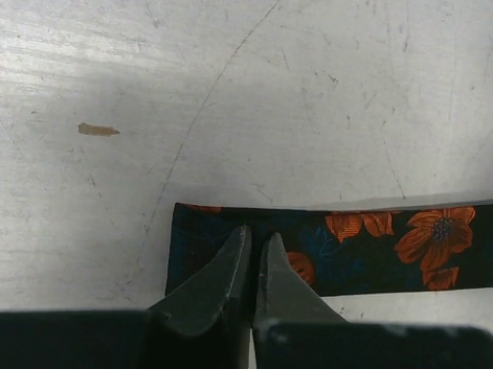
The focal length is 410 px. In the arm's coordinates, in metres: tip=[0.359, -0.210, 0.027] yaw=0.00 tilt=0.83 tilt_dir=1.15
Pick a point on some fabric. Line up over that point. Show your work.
Fabric: at (490, 245)
Going straight down, the gripper lands at: (244, 231)
Error right in the image ~ 0.127 m
Error up in the image ~ -0.016 m
Image right, in the arm's axes = (cos(yaw), sin(yaw)) = (cos(0.00), sin(0.00)) = (1.000, 0.000)
Image up, in the arm's axes = (-sin(yaw), cos(yaw)) = (0.000, 1.000)
Move = error right * image right + error up * image up = 0.127 * (1.000, 0.000) + (-0.016) * (0.000, 1.000) = (0.127, -0.016) m
New position = tip + move = (0.359, -0.210) + (0.127, -0.016) = (0.486, -0.226) m
Length of the move = sqrt(0.127**2 + (-0.016)**2) = 0.128 m
Lined up already (within 0.02 m)? 0.128 >= 0.02, so no
